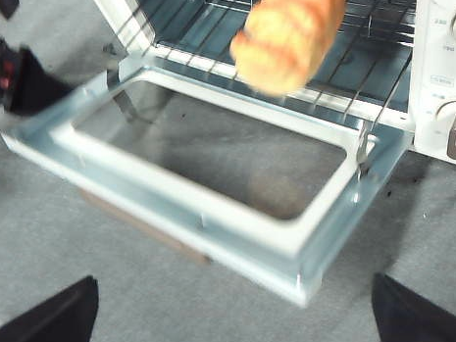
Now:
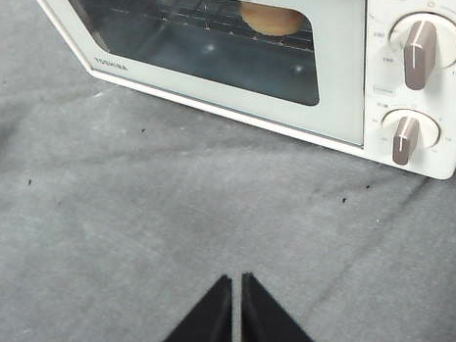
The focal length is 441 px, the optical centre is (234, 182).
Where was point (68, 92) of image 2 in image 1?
hidden
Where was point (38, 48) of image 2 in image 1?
[82, 31]
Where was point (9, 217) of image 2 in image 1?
[53, 197]
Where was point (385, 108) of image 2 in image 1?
[442, 99]
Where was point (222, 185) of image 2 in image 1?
[262, 174]
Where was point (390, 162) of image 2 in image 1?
[444, 156]
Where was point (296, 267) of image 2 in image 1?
[337, 259]
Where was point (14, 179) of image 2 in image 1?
hidden
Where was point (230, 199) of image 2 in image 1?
[271, 188]
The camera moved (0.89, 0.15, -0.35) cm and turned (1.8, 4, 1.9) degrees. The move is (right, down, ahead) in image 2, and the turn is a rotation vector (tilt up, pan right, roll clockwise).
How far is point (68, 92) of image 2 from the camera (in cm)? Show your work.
Match in image 1: hidden, so can't triangulate
Depth by eye: about 51.3 cm
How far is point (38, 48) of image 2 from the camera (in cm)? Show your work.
Match in image 1: (82, 31)
Lens distortion: small
With the camera's turn undone = (82, 31) rotated by (-1.8, -4, -1.9) degrees = (44, 48)
Disparity in x = 44 - 38 = 6 px, too small to triangulate
Depth by eye: about 57.1 cm
